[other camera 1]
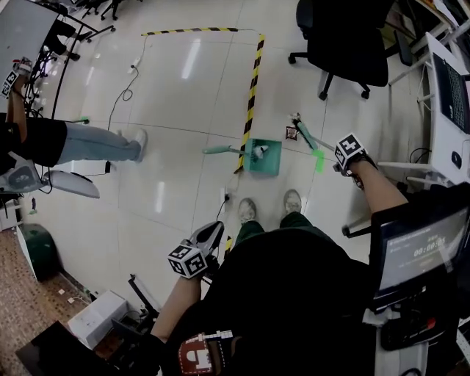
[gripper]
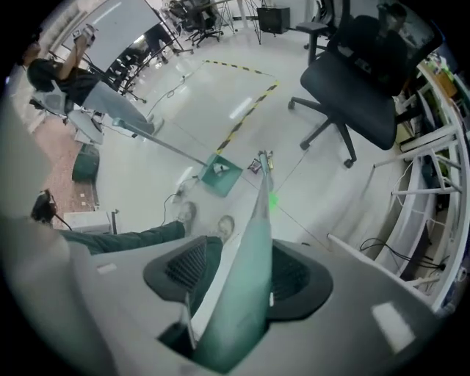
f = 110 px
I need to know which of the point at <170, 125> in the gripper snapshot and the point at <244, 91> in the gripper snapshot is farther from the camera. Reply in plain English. The point at <170, 125> in the gripper snapshot, it's more distant.
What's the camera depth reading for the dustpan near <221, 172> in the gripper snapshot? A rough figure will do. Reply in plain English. Roughly 81cm from the viewpoint.
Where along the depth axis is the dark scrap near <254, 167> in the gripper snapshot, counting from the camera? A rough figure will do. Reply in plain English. 76cm, roughly.
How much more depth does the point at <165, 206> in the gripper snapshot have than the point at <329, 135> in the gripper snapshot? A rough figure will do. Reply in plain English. Approximately 27cm.
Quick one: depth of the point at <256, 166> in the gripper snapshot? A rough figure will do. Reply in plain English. Around 76cm.
